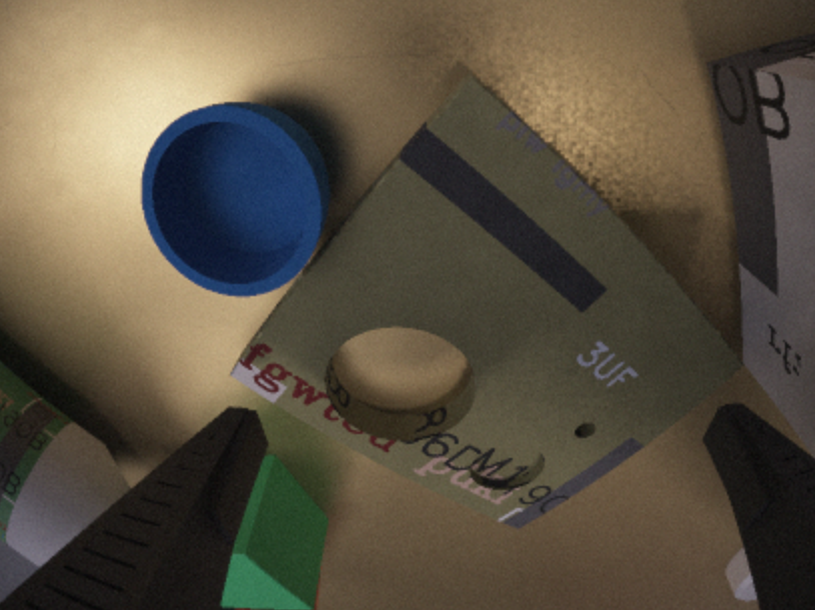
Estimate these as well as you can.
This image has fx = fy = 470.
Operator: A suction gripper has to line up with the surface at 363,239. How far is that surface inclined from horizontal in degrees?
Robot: 0
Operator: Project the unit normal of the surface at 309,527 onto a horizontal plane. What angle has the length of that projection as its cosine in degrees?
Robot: 0
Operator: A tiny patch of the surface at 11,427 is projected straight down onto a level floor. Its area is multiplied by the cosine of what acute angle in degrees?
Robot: 89
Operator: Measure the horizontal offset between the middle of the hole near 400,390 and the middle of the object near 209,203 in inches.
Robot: 2
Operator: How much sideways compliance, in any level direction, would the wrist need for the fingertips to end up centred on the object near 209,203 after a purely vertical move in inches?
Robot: 3
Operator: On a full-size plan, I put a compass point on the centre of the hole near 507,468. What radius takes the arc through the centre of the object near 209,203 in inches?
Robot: 4
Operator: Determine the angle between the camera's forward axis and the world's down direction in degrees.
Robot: 31
